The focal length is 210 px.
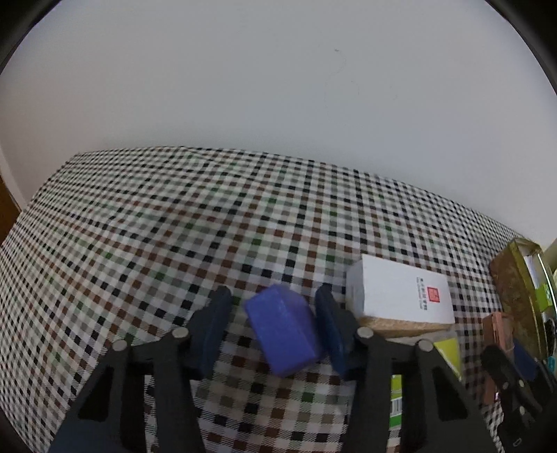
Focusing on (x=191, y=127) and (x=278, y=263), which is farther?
(x=191, y=127)

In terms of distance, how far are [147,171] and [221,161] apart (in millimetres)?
85

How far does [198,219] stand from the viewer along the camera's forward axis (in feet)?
0.515

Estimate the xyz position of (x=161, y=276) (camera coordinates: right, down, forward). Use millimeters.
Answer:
(-73, 26, 124)

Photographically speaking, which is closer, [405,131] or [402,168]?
[405,131]

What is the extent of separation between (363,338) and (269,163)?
188 millimetres

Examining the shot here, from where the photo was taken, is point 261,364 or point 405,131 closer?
point 261,364

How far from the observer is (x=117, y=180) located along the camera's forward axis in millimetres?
184

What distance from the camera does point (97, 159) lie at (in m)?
0.215

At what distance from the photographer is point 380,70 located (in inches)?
5.64

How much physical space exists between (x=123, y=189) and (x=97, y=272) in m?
0.097

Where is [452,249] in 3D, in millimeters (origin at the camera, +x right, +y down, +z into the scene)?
(185, 14, 162)

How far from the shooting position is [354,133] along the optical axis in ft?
0.668

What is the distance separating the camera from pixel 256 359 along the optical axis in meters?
0.099

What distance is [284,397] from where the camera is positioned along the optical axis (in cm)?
8.7

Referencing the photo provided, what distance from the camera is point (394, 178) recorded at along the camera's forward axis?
0.752 feet

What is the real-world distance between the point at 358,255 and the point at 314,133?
0.145 m

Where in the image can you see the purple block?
(283, 329)
